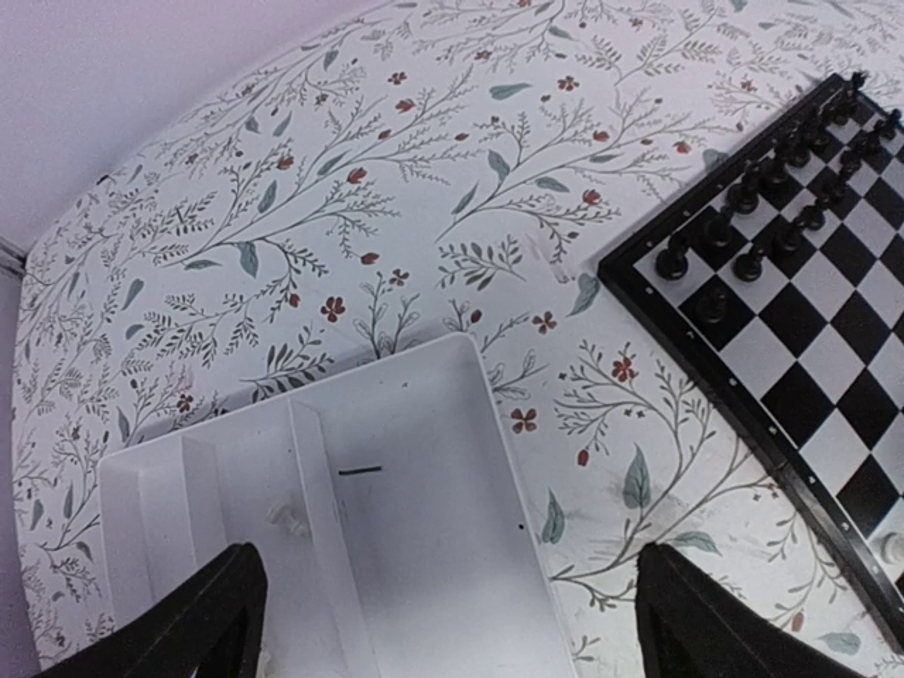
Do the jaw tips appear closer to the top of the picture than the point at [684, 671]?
Yes.

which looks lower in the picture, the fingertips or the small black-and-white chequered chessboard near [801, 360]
The fingertips.

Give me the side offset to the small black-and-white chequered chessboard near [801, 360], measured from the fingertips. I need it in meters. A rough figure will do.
Right by 0.18 m.

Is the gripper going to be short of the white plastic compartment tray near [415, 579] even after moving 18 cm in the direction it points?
No.

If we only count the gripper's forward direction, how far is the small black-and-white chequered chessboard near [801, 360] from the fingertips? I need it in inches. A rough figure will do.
Roughly 4 in.

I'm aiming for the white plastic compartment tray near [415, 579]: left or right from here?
Left.

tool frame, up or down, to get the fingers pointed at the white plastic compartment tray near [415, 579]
Down.

